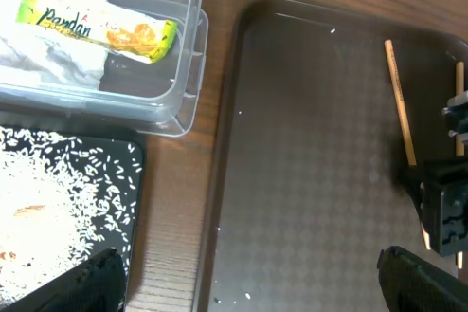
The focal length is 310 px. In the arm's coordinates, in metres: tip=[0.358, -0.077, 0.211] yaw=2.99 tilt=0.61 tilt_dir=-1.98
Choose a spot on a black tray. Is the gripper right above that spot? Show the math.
Black tray: at (311, 207)
Going straight down, the gripper lands at: (209, 217)
Error right in the picture: about 0.106 m
Error up in the picture: about 0.011 m
Picture right, in the arm's axes = (cos(yaw), sin(yaw)) = (cos(2.99), sin(2.99)) = (-0.989, 0.151)
Picture up, in the arm's axes = (-sin(yaw), cos(yaw)) = (-0.151, -0.989)
Move = error right * picture right + error up * picture up = 0.106 * (-0.989, 0.151) + 0.011 * (-0.151, -0.989) = (-0.106, 0.005) m
New position = tip + move = (0.358, -0.077) + (-0.106, 0.005) = (0.252, -0.072) m
Length of the move = sqrt((-0.106)^2 + 0.005^2) = 0.106 m
Lined up (within 0.02 m)? 0.106 >= 0.02, so no
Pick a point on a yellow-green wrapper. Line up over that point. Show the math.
Yellow-green wrapper: at (69, 9)
Going straight down, the gripper lands at: (209, 217)
Error right in the picture: about -0.139 m
Error up in the picture: about 0.193 m
Picture right, in the arm's axes = (cos(yaw), sin(yaw)) = (cos(2.99), sin(2.99)) = (-0.989, 0.151)
Picture up, in the arm's axes = (-sin(yaw), cos(yaw)) = (-0.151, -0.989)
Move = error right * picture right + error up * picture up = -0.139 * (-0.989, 0.151) + 0.193 * (-0.151, -0.989) = (0.108, -0.212) m
New position = tip + move = (0.358, -0.077) + (0.108, -0.212) = (0.466, -0.289) m
Length of the move = sqrt(0.108^2 + (-0.212)^2) = 0.238 m
Lined up already (within 0.02 m)? 0.238 >= 0.02, so no
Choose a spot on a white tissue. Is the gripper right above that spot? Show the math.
White tissue: at (25, 50)
Going straight down, the gripper lands at: (209, 217)
Error right in the picture: about -0.168 m
Error up in the picture: about 0.145 m
Picture right, in the arm's axes = (cos(yaw), sin(yaw)) = (cos(2.99), sin(2.99)) = (-0.989, 0.151)
Picture up, in the arm's axes = (-sin(yaw), cos(yaw)) = (-0.151, -0.989)
Move = error right * picture right + error up * picture up = -0.168 * (-0.989, 0.151) + 0.145 * (-0.151, -0.989) = (0.144, -0.169) m
New position = tip + move = (0.358, -0.077) + (0.144, -0.169) = (0.502, -0.246) m
Length of the move = sqrt(0.144^2 + (-0.169)^2) = 0.222 m
Lined up (within 0.02 m)? 0.222 >= 0.02, so no
